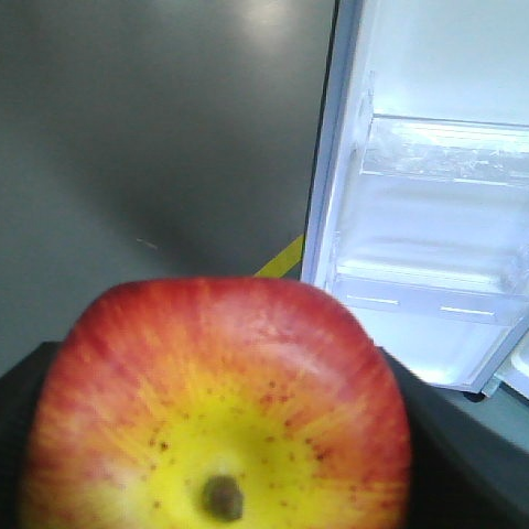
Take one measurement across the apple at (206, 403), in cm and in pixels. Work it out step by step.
Real size ≈ 6.0 cm
Edge pixels: (38, 403), (402, 403)
Apparent size = 402 - 38 = 364 px
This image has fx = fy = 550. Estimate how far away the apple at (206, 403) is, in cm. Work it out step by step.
Depth = focal length × real size / apparent size = 550 × 6.0 / 364 = 9.1 cm
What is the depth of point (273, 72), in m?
1.940
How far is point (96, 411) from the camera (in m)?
0.087
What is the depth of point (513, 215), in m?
0.728
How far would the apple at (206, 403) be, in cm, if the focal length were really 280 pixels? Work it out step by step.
Depth = focal length × real size / apparent size = 280 × 6.0 / 364 = 4.6 cm
